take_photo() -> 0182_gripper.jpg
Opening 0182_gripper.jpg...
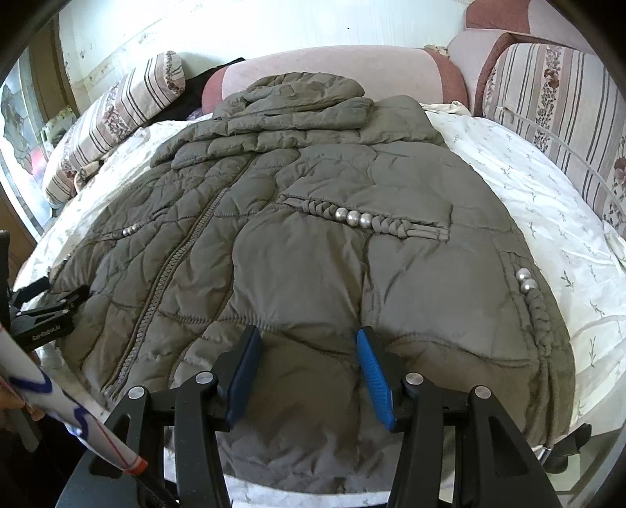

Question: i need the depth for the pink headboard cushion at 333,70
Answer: 0.478 m

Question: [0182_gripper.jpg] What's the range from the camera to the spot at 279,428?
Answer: 0.083 m

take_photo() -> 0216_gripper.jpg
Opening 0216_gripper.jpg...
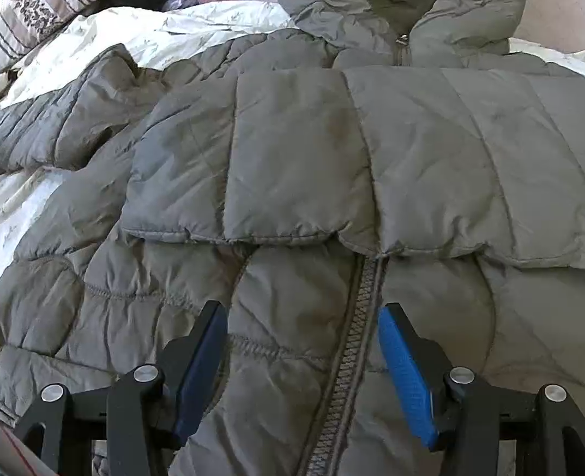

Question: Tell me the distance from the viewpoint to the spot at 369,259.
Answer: 0.159 m

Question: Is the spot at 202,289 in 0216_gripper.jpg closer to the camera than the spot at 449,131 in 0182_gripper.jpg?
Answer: yes

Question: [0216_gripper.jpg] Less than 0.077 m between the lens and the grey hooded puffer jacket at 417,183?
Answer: no

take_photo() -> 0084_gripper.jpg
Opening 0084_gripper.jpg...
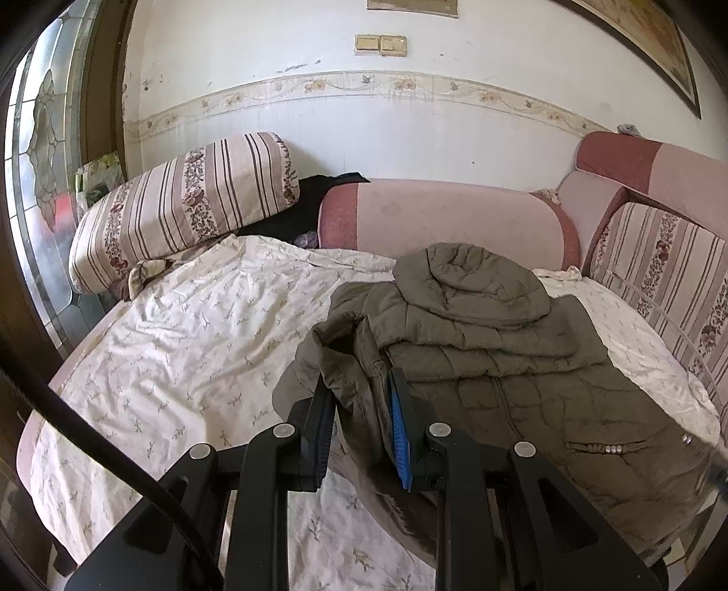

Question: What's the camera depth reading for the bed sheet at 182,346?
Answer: 0.420 m

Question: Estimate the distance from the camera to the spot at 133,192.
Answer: 0.587 m

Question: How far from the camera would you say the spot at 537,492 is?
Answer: 0.047 m

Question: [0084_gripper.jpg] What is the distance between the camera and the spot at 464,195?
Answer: 0.728 m

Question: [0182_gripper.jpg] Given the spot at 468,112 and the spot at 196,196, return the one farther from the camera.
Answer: the spot at 468,112

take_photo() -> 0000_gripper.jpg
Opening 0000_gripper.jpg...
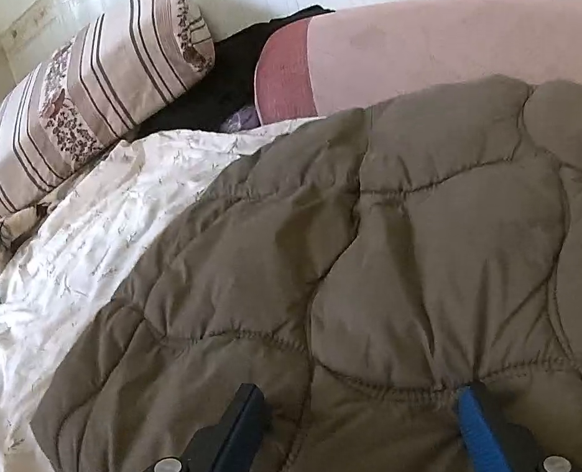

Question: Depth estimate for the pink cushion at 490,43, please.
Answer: 0.438 m

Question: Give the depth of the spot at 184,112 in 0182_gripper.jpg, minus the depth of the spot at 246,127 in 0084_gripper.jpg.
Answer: -0.176 m

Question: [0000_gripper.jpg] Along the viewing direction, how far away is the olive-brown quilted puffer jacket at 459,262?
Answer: 0.127 m

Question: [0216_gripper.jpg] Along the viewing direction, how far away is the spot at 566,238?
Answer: 0.130 m

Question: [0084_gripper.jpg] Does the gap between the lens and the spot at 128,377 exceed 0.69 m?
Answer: no

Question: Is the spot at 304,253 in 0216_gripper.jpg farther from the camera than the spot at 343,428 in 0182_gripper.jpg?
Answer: yes

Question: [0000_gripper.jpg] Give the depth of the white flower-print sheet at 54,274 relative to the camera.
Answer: 0.458 m

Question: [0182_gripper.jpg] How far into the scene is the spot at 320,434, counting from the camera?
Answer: 0.081 m

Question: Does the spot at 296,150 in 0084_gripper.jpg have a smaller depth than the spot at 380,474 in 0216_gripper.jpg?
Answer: no

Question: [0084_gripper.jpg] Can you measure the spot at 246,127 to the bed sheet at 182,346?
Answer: 0.804 m

